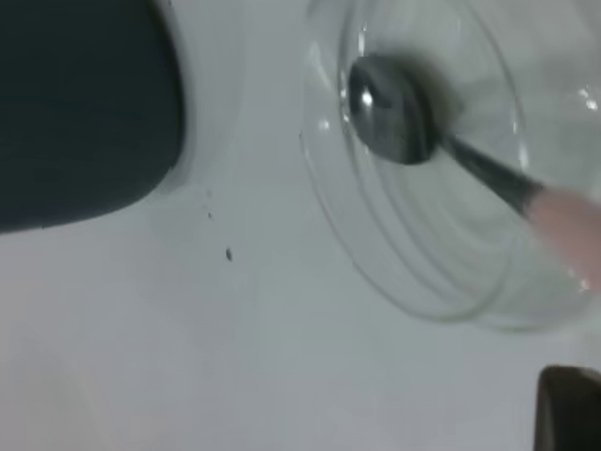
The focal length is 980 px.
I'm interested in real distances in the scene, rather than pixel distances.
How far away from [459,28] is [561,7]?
0.029m

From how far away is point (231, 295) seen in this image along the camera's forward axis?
0.345m

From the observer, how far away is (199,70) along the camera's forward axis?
12.54 inches

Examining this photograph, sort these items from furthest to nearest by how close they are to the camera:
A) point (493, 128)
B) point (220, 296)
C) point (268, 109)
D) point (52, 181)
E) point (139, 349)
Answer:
point (139, 349) → point (220, 296) → point (52, 181) → point (268, 109) → point (493, 128)

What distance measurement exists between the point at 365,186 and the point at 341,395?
0.244ft

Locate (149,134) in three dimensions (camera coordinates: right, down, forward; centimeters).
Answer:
(-5.0, -3.0, 32.9)

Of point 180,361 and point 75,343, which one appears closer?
point 180,361

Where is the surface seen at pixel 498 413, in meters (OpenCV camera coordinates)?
(0.046, 0.044, 0.232)

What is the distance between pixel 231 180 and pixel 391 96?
111mm

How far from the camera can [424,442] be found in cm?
26.3

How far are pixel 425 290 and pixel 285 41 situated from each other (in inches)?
3.13

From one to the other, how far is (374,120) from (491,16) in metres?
0.041

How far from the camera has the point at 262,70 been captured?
28.3 centimetres

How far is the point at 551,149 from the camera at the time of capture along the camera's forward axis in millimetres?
192

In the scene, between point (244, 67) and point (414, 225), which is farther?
point (244, 67)

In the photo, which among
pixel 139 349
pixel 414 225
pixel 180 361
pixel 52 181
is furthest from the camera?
pixel 139 349

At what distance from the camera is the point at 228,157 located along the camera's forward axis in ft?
1.045

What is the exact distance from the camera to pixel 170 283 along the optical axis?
15.46 inches

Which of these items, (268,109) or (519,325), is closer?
(519,325)

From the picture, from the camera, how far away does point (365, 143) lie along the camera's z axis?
0.229 meters

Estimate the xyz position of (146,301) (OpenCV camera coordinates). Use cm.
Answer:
(-6.5, 3.2, 42.2)

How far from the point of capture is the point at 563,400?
112 millimetres

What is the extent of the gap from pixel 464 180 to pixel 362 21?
0.047m
